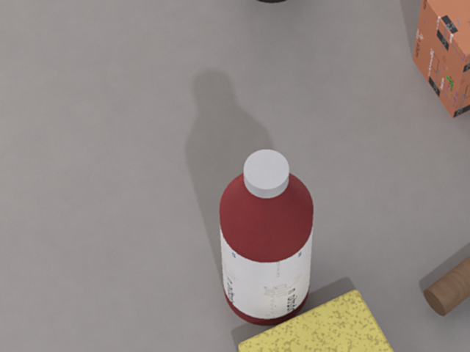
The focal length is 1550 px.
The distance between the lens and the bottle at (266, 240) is 105.7cm.
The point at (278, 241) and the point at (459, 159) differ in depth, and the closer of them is the point at (278, 241).
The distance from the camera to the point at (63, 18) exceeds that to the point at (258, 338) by 17.4cm.
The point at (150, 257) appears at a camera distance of 120.9cm.
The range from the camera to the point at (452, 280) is 116.7cm.
